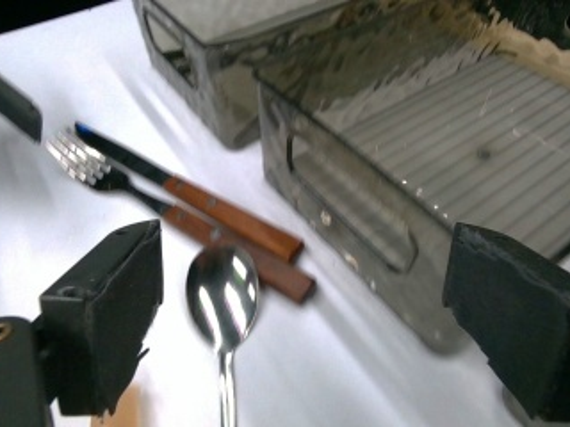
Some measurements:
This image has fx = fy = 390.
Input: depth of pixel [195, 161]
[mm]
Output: About 264 mm from the camera.
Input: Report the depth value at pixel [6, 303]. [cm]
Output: The depth is 20.0 cm.
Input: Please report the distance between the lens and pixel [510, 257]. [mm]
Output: The camera is 77 mm from pixel [510, 257].
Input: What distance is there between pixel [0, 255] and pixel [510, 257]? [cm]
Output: Estimated: 25.5 cm.
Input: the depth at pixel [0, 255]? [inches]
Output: 8.6 in or so.
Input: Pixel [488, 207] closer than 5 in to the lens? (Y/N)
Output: N.
